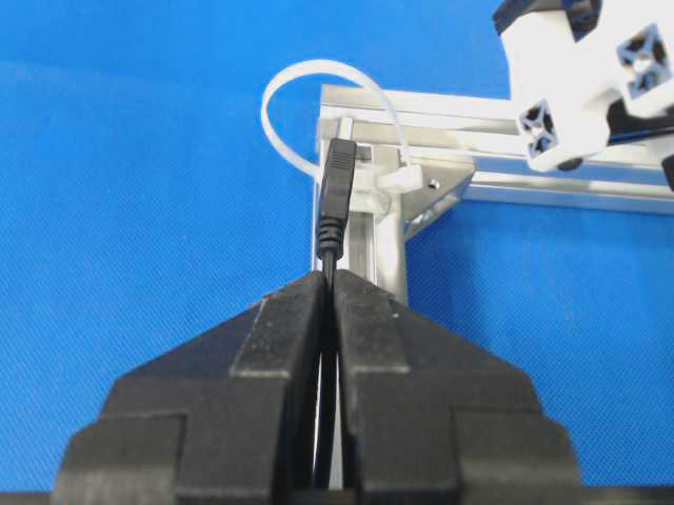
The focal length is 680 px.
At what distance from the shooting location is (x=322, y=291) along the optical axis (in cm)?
13.8

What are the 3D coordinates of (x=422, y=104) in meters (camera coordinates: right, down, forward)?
(0.034, -0.060, 0.261)

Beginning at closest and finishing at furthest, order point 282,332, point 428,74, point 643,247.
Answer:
point 282,332 < point 643,247 < point 428,74

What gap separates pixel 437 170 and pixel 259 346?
16.2cm

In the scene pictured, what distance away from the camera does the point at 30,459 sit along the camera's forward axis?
204 millimetres

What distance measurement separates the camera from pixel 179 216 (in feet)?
0.84

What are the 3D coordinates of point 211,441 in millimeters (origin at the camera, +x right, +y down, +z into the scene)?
(-14, 21, 79)

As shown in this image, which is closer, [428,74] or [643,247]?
[643,247]

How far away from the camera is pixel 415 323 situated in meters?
0.12

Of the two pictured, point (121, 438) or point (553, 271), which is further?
point (553, 271)

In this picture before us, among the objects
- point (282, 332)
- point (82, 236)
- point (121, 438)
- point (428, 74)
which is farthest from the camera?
point (428, 74)

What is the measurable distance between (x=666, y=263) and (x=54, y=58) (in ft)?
0.87

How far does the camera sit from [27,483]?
200 mm

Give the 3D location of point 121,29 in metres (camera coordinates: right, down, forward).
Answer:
(-0.094, -0.104, 0.306)

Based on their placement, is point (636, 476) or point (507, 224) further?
point (507, 224)

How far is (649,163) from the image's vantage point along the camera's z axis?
0.26 m

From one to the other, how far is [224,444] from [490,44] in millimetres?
293

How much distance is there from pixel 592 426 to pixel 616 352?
0.104 feet

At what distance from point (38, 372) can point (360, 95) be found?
0.15m

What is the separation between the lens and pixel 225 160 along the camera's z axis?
0.27 m

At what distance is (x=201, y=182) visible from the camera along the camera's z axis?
0.874ft

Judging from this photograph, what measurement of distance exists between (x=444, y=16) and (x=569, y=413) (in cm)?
20.3

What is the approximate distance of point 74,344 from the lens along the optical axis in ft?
0.74
